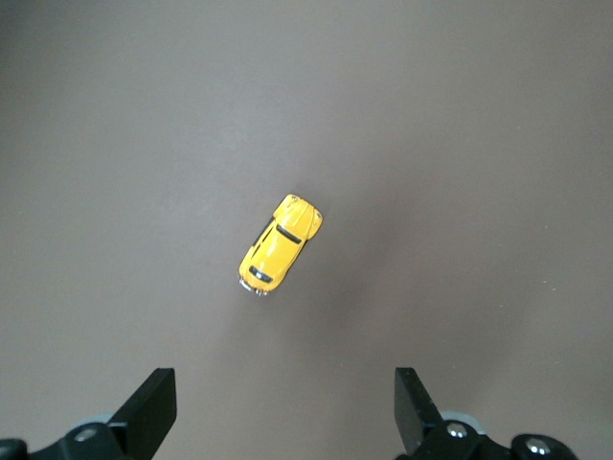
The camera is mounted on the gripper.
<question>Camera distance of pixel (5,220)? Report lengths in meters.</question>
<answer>0.375 m or so.</answer>
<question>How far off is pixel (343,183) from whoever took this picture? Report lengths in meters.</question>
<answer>0.406 m from the camera.</answer>
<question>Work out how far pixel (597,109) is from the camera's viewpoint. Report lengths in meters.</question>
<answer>Looks like 0.426 m.</answer>
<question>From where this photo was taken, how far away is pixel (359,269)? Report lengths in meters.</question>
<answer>I'd estimate 0.417 m.</answer>
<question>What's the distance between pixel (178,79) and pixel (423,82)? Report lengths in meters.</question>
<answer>Straight line: 0.261 m.</answer>
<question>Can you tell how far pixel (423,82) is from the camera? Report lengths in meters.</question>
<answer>0.404 m, roughly.</answer>
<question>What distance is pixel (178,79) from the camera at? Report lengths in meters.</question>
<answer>It's about 0.379 m away.</answer>
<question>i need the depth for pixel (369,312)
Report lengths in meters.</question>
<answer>Roughly 0.422 m from the viewpoint.</answer>
